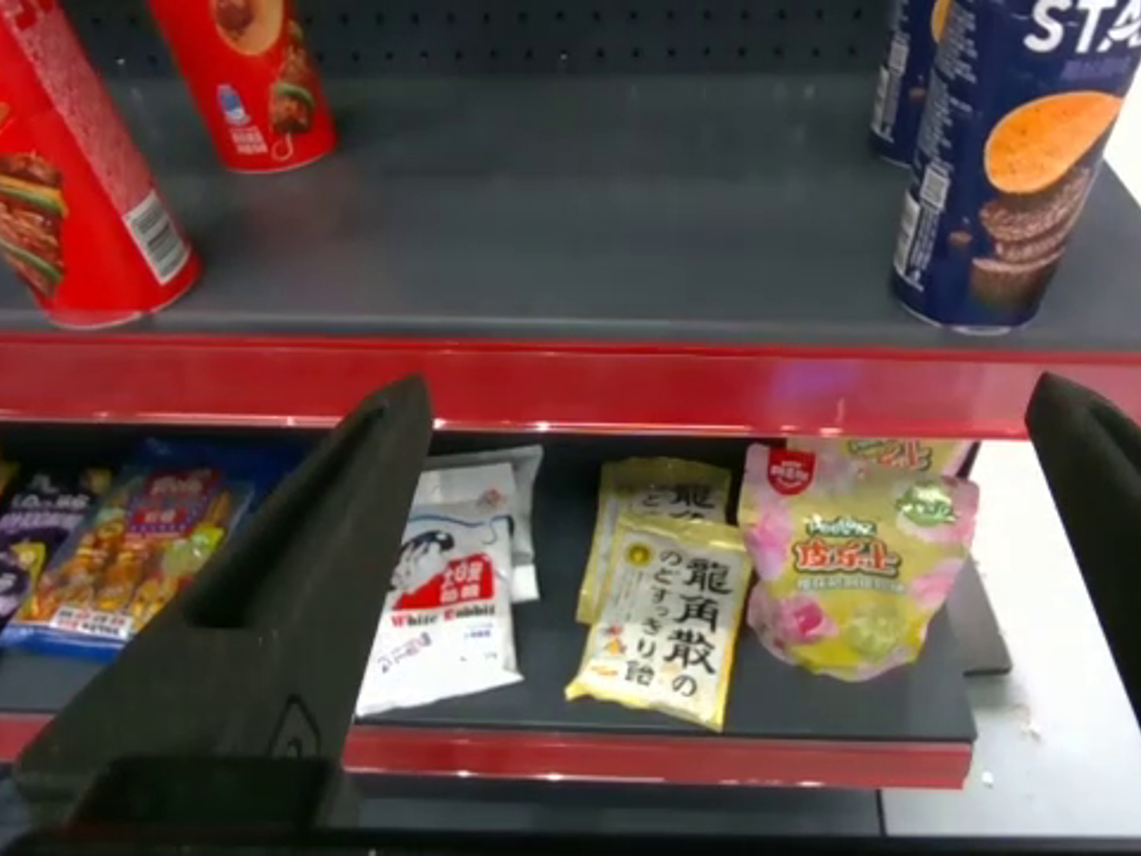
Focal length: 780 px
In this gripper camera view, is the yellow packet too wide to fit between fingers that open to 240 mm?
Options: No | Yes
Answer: No
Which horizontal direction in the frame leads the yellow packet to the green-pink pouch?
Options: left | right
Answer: right
